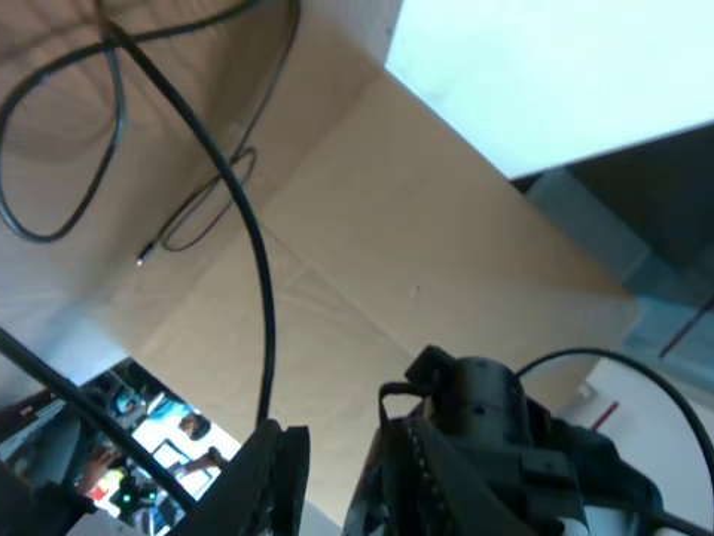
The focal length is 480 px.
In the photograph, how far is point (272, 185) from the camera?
0.94 metres

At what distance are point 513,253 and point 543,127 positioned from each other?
34.9cm

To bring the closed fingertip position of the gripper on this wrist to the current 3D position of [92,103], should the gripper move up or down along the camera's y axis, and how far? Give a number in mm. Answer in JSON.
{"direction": "up", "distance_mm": 127}

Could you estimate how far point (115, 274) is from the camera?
0.52 m

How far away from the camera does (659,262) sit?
1106 millimetres

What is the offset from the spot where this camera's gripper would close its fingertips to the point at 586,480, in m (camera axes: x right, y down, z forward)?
(0.120, 0.073, 0.151)

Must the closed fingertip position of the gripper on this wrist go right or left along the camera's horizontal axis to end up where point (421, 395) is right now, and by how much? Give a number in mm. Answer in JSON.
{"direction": "right", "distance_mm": 41}

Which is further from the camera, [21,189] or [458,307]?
[458,307]

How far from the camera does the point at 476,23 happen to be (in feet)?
2.13

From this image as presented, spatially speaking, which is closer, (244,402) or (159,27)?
(159,27)

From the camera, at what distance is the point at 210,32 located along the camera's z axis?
0.32 meters

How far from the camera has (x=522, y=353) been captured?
1.05m

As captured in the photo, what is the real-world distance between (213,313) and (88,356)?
1.126 ft

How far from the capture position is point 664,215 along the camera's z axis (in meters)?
1.07

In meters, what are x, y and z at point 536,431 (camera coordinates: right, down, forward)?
(0.097, 0.088, 0.264)

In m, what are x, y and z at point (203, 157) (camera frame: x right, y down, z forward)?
(-0.158, -0.114, 0.490)

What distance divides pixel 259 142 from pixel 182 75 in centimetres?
30.3

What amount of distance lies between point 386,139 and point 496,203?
271 millimetres

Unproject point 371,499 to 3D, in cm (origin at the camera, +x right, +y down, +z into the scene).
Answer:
(0.8, 13.3, 27.6)

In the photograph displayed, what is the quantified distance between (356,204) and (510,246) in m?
0.34

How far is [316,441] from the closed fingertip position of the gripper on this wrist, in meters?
1.00

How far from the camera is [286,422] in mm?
1028

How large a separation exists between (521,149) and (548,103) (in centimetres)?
19.5

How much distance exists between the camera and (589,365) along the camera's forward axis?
1055mm

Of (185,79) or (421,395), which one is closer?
(421,395)

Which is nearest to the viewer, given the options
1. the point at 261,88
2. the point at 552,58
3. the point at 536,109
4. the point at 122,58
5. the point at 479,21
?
the point at 122,58

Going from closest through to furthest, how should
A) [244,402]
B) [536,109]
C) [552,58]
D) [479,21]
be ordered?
[552,58] < [479,21] < [536,109] < [244,402]
